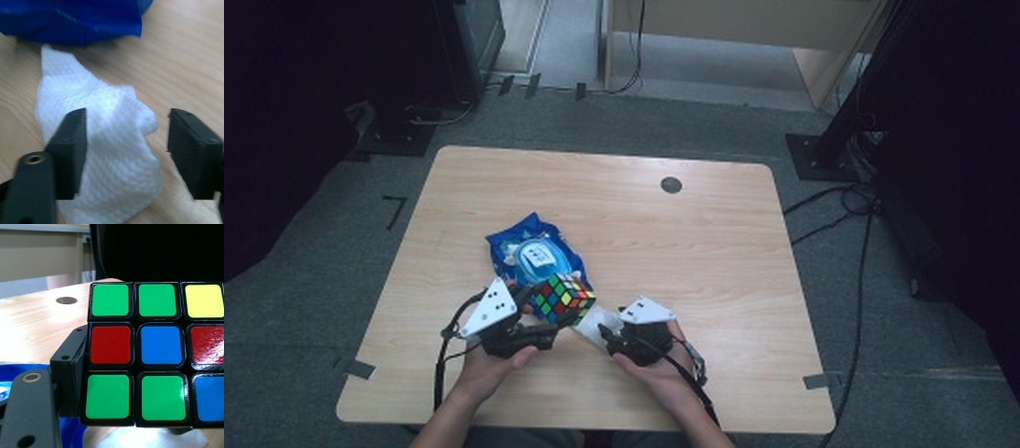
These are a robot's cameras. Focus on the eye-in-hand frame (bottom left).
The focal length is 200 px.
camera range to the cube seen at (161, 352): 8.2 cm
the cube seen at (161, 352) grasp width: 1.6 cm
